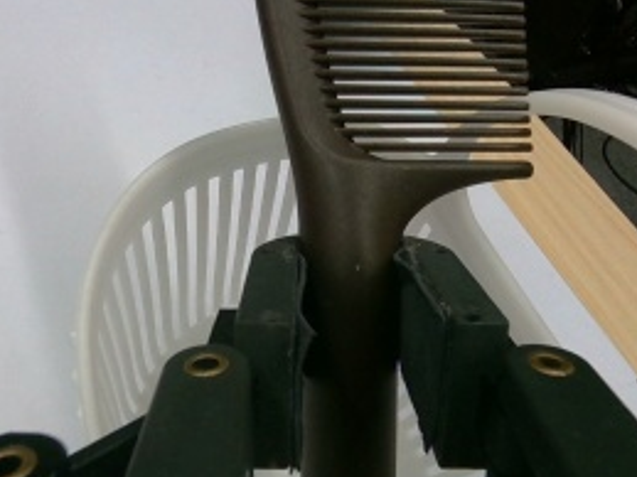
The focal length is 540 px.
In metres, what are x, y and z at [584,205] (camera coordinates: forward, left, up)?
(0.307, -0.151, 0.019)

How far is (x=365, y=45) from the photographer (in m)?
0.084

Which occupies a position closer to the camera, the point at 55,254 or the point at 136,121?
the point at 55,254

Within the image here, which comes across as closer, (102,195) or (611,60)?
(102,195)

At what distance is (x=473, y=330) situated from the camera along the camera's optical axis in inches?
2.83

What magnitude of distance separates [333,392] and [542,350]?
3.3cm

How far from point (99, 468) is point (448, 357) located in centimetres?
4.8

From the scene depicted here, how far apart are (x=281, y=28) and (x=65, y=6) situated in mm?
258

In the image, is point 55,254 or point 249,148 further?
point 55,254

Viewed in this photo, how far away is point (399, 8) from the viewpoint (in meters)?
0.084

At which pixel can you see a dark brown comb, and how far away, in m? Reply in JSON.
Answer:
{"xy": [362, 190], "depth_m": 0.084}

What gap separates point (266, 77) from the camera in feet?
0.966

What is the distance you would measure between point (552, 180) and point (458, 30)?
254 millimetres

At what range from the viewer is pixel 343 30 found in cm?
8.3

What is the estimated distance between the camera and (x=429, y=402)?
79mm

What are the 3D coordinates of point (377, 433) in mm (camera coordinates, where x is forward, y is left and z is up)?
(88, -10, -32)

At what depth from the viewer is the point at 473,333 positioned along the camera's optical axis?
72 millimetres

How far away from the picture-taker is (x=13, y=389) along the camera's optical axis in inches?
6.71
